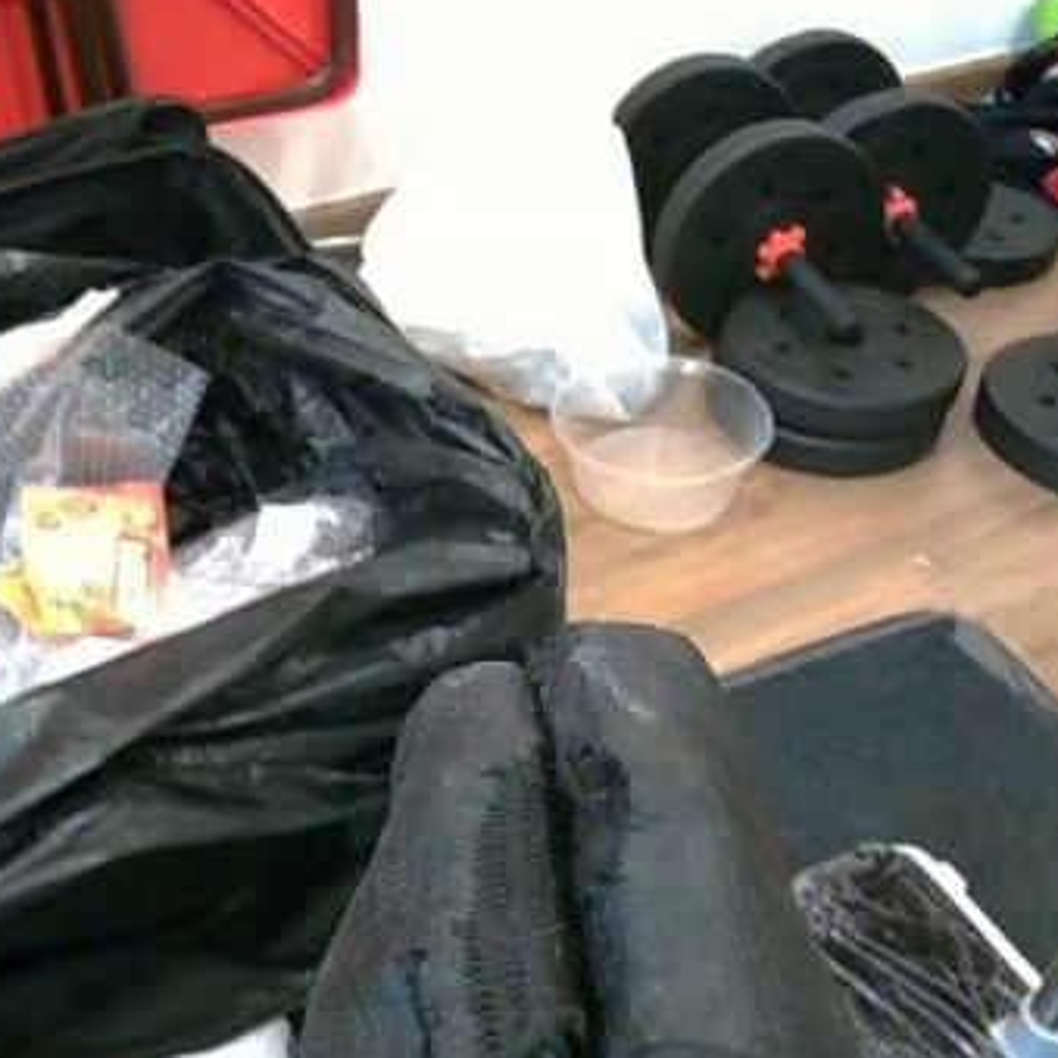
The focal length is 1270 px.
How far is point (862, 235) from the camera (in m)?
1.084
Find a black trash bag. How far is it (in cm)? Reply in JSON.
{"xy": [92, 884], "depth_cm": 44.6}
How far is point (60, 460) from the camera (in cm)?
66.3
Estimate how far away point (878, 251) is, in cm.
109.8
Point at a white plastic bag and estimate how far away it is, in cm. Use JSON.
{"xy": [507, 269], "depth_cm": 102.3}
